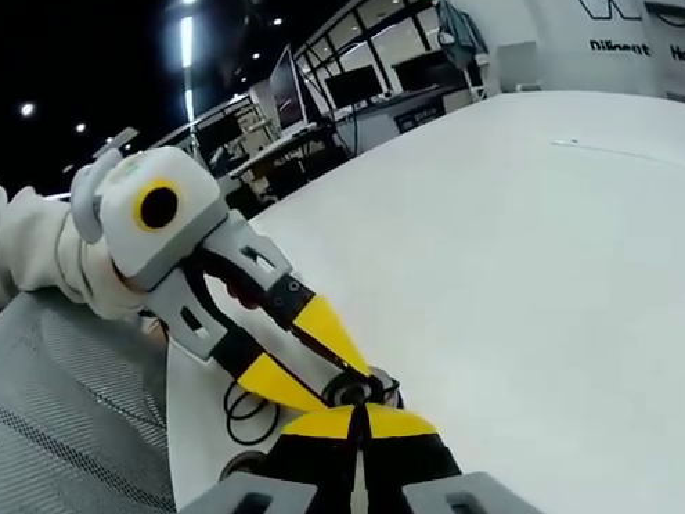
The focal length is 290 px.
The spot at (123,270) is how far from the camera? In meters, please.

approximately 0.127 meters

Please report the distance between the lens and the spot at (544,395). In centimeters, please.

approximately 10.2 centimeters

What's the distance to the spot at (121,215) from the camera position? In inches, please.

approximately 4.4 inches

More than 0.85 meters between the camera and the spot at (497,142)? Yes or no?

no

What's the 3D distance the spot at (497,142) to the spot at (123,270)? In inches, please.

approximately 19.9 inches

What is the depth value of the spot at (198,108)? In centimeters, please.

approximately 450.9 centimeters

